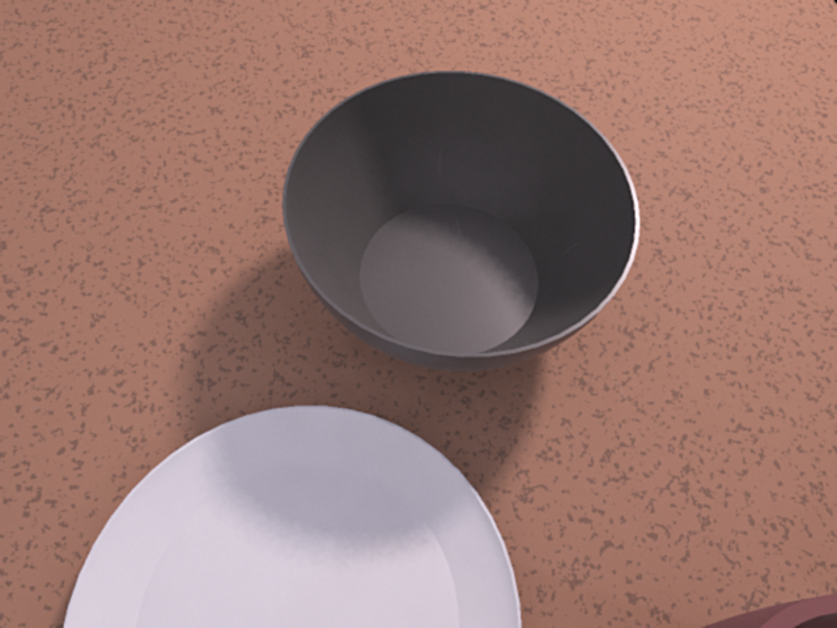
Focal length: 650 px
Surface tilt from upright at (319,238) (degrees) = 27
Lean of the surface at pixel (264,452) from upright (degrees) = 68
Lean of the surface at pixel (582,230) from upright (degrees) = 27
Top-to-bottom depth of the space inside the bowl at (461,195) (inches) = 2.6
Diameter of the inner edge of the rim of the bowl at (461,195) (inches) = 6.1
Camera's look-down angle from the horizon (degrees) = 61
